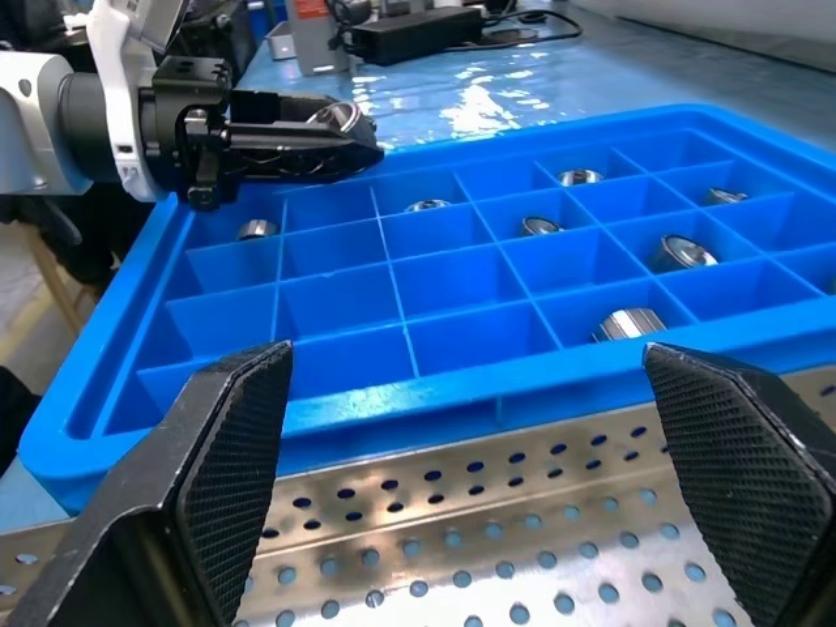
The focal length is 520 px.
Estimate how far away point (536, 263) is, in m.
0.261
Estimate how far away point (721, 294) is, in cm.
22.8
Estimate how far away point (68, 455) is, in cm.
15.8
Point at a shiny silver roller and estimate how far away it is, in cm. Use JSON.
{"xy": [640, 320], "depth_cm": 20.3}
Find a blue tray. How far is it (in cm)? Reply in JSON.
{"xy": [439, 325], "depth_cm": 21.6}
